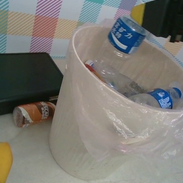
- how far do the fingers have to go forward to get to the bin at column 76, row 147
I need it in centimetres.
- Around 19.1 cm forward.
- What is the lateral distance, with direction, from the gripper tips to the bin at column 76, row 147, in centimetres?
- 4.4 cm to the left.
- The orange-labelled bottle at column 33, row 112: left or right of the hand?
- Easy: left.
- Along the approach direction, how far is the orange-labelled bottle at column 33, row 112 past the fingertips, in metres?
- 0.300 m more.
